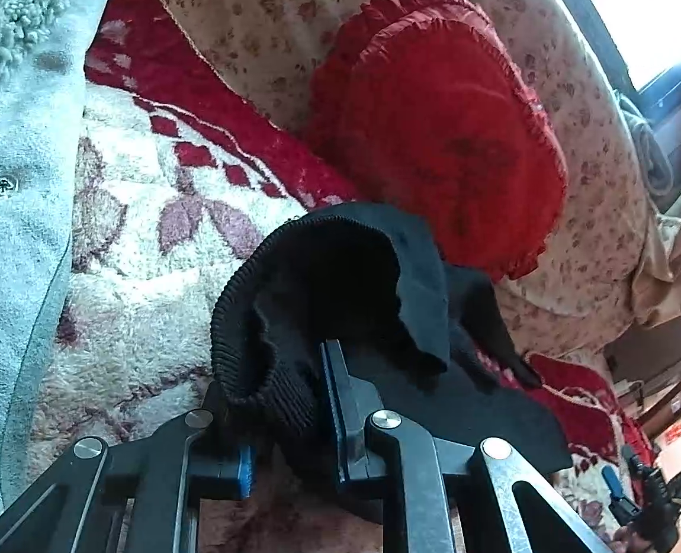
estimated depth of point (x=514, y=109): 36.9 cm
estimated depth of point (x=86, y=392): 9.3 cm
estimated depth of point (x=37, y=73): 11.2 cm
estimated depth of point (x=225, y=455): 7.0 cm
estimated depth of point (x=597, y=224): 67.7 cm
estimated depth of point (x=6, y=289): 7.6 cm
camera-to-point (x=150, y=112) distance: 20.0 cm
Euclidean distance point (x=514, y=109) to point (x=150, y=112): 38.6 cm
